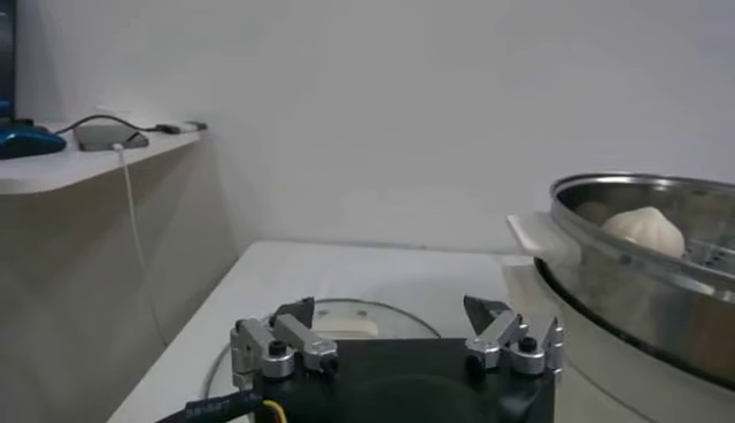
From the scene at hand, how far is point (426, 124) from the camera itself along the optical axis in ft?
2.162

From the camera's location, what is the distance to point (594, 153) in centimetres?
65.6

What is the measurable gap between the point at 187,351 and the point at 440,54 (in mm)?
567

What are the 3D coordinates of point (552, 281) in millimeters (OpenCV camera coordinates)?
(167, 57, 340)

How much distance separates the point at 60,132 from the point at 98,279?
0.389m

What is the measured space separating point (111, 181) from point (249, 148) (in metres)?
0.292

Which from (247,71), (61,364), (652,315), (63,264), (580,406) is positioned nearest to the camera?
(652,315)

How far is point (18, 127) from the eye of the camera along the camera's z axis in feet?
1.467

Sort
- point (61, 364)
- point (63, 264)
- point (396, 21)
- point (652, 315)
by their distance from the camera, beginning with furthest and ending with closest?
point (61, 364) → point (63, 264) → point (396, 21) → point (652, 315)

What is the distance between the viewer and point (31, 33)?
2.159 feet

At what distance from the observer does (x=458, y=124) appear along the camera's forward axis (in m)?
0.655

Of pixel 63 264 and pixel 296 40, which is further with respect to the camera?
pixel 63 264

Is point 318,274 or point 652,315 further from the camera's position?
point 318,274

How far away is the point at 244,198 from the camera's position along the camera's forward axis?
28.67 inches

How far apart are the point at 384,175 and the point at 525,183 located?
10.03 inches

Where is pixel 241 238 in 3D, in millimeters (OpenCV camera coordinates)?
(-252, 41, 756)

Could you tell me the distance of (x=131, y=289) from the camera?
0.816m

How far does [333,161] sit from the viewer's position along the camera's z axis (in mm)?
692

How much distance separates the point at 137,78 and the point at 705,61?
0.950 metres

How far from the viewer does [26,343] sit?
0.886 meters

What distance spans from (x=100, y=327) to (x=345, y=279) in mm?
638

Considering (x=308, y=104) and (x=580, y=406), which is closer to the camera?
(x=580, y=406)

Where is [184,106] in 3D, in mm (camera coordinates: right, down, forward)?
(-331, -200, 679)
